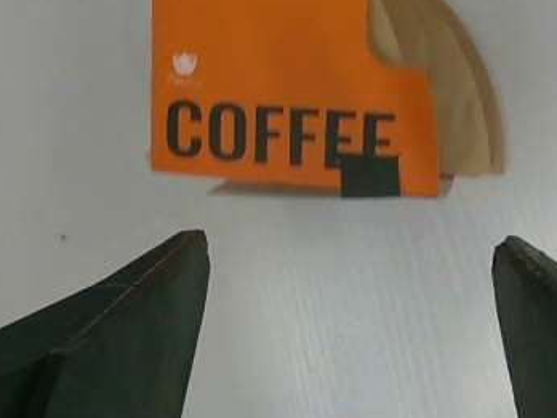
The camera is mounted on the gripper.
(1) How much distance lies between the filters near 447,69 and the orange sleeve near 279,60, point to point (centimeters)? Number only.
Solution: 7.4
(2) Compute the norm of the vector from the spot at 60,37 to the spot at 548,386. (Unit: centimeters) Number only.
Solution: 31.1
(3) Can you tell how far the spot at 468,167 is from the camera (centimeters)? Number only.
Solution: 26.9
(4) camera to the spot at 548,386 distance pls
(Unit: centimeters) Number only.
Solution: 10.6
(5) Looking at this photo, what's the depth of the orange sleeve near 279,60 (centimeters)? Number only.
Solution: 24.7
